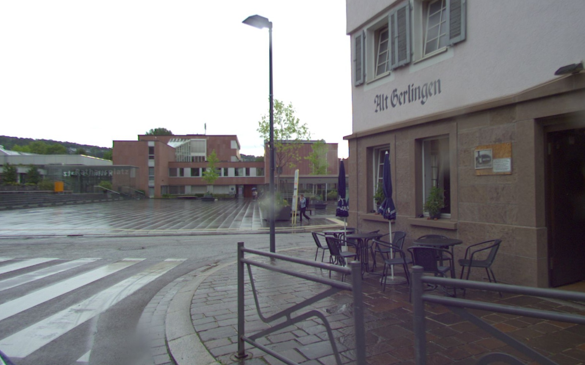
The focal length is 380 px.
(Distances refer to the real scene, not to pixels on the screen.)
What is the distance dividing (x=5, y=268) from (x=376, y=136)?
28.4 feet

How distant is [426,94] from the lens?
270 inches

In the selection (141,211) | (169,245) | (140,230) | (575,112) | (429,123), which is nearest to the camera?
(575,112)

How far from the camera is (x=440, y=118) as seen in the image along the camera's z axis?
639cm

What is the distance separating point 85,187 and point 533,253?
5927 cm

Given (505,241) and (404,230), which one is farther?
(404,230)

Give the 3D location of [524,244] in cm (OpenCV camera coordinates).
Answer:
(317, 82, 506)

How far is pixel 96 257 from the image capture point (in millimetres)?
10429

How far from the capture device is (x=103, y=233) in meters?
17.2

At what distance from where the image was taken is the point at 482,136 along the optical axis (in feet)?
18.9

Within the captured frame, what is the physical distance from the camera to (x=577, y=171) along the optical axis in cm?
518

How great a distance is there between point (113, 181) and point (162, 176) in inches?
300

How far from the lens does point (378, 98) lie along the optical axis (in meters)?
8.13

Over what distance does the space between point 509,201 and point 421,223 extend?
1.73 meters

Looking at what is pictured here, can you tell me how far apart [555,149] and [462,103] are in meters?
1.55

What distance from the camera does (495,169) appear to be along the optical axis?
554 cm

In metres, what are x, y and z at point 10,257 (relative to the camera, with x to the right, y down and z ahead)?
(-7.39, 1.91, 10.23)

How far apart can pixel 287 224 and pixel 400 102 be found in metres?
16.5

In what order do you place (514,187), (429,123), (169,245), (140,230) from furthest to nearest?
(140,230) > (169,245) > (429,123) > (514,187)

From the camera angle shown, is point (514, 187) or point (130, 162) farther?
point (130, 162)

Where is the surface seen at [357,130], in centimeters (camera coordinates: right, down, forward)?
(154, -119, 887)

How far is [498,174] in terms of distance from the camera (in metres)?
5.49

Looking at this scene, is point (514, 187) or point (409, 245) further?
point (409, 245)
